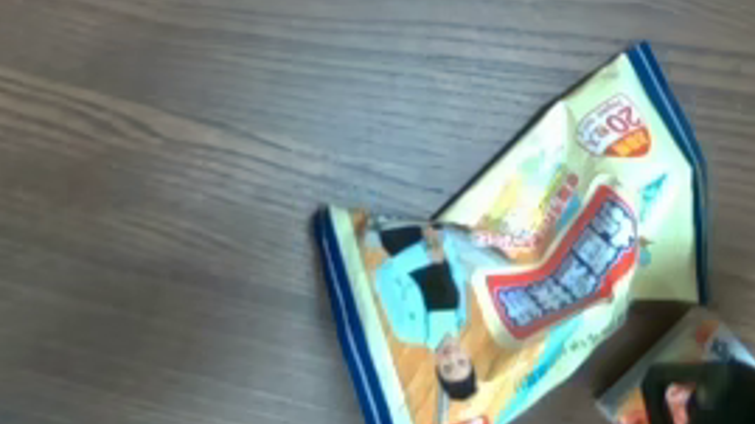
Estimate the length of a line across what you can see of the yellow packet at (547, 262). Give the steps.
Real span: about 19.6 cm
Edges: (349, 367), (702, 181)
Span in the image = sqrt((702 - 349)^2 + (367 - 181)^2) = 399 px
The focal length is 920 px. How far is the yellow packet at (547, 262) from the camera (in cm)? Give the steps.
Depth = focal length * real span / span in the image = 920 * 19.6 / 399 = 45.2 cm
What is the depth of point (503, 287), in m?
0.42
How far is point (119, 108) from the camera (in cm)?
44.0
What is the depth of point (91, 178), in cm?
43.7
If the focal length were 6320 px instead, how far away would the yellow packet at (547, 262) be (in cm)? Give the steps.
Depth = focal length * real span / span in the image = 6320 * 19.6 / 399 = 310.5 cm
